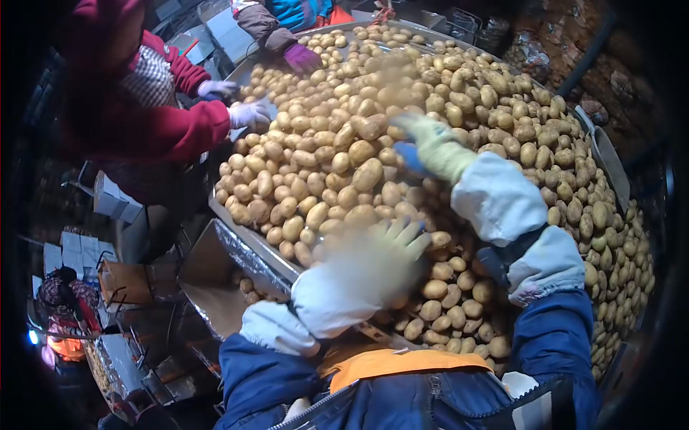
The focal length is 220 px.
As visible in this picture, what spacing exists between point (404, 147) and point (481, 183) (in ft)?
0.507

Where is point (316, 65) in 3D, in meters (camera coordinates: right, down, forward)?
(-0.098, -0.497, 0.631)

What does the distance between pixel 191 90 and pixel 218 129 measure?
0.354 meters

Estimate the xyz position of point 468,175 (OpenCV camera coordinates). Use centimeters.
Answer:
(16.4, -4.7, 25.9)

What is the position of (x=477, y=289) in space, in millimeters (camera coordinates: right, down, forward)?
(281, 168, 386)

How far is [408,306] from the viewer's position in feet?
1.410

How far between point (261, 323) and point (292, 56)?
2.522 ft

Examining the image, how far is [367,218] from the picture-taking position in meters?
0.479

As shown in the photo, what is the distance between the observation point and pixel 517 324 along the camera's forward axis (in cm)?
17.4

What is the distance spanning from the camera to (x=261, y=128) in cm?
65.8

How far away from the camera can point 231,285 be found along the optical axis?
73.4 centimetres

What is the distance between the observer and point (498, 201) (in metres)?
0.230

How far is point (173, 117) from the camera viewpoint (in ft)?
1.255

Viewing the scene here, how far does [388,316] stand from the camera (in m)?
0.427

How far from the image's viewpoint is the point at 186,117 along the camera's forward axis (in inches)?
16.07

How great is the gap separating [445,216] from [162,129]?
2.343 ft

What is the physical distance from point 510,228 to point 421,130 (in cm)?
19.8

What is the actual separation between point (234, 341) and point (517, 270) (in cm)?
40.0
